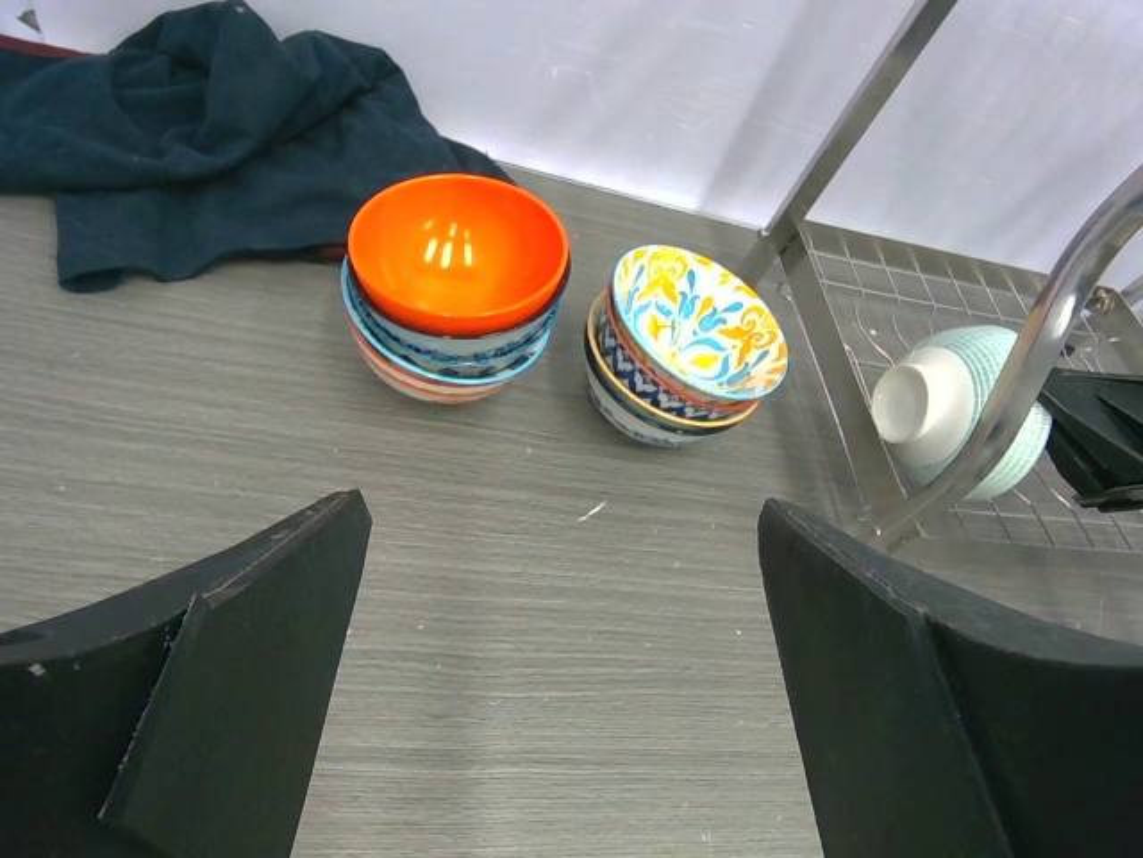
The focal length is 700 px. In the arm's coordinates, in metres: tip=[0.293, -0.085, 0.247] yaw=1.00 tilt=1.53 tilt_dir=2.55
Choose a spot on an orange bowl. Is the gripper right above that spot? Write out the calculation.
Orange bowl: at (458, 254)
Where the gripper would land: (413, 755)
Error right in the picture ≈ -0.021 m (measured parallel to the ground, though from here the point appears right of the landing spot)
Error up in the picture ≈ 0.236 m
Picture right, in the arm's axes = (cos(yaw), sin(yaw)) = (cos(1.00), sin(1.00)) = (0.540, 0.841)
Picture up, in the arm's axes = (-sin(yaw), cos(yaw)) = (-0.841, 0.540)
Move = error right * picture right + error up * picture up = -0.021 * (0.540, 0.841) + 0.236 * (-0.841, 0.540) = (-0.210, 0.110) m
Goal = tip + move = (0.293, -0.085) + (-0.210, 0.110) = (0.083, 0.025) m
Distance to move = sqrt((-0.210)^2 + 0.110^2) = 0.237 m
Lined up (within 0.02 m)? 0.237 >= 0.02, so no
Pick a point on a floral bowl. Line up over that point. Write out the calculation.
Floral bowl: at (692, 320)
Where the gripper would land: (413, 755)
Error right in the picture ≈ 0.141 m
Error up in the picture ≈ 0.267 m
Picture right, in the arm's axes = (cos(yaw), sin(yaw)) = (cos(1.00), sin(1.00)) = (0.540, 0.841)
Picture up, in the arm's axes = (-sin(yaw), cos(yaw)) = (-0.841, 0.540)
Move = error right * picture right + error up * picture up = 0.141 * (0.540, 0.841) + 0.267 * (-0.841, 0.540) = (-0.148, 0.263) m
Goal = tip + move = (0.293, -0.085) + (-0.148, 0.263) = (0.145, 0.178) m
Distance to move = sqrt((-0.148)^2 + 0.263^2) = 0.302 m
Lined up before moving (within 0.02 m)? 0.302 >= 0.02, so no
